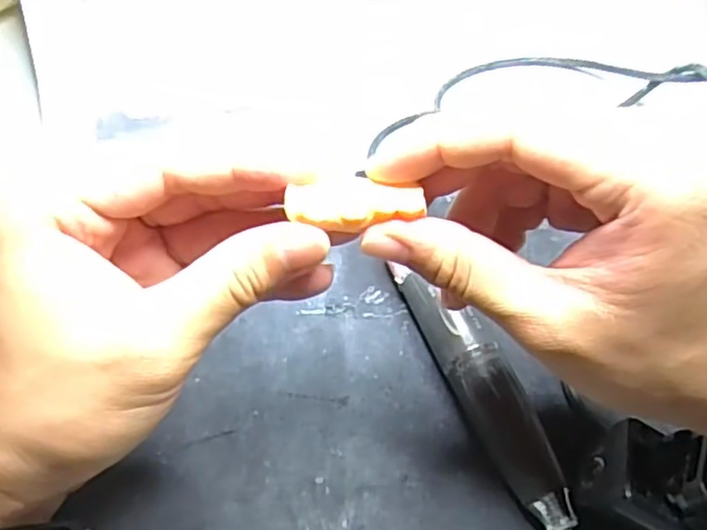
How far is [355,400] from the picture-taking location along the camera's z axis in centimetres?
29.2

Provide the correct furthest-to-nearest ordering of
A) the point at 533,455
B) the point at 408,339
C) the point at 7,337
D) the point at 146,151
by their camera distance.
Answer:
the point at 146,151 → the point at 408,339 → the point at 533,455 → the point at 7,337

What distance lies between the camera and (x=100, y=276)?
0.604 ft

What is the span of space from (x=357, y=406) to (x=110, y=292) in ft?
0.456

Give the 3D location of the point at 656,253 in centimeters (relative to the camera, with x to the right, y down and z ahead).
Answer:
(7.5, -0.3, 16.2)

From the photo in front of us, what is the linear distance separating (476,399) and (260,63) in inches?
10.45

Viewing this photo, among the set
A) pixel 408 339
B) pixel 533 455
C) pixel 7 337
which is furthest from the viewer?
pixel 408 339

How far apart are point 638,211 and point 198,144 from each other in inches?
11.35

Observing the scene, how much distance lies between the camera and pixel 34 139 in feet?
1.255

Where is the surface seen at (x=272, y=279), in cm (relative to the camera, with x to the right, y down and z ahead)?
(-2.4, 0.4, 19.4)

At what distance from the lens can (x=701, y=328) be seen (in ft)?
0.553

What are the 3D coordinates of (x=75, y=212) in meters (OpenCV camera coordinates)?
(-0.076, -0.014, 0.180)

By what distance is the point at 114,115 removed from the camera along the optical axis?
1.299 feet

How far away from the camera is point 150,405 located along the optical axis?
18.2 centimetres

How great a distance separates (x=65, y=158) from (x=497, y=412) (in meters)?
0.275

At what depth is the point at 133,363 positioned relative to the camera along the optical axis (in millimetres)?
176

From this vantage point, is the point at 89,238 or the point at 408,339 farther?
the point at 408,339

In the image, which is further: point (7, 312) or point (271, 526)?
point (271, 526)

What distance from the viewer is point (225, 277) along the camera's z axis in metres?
0.187

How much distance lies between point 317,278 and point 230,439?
0.373 feet

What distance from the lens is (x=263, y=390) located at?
11.67 inches

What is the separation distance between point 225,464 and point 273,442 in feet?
0.072

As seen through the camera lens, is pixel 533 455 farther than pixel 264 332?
No
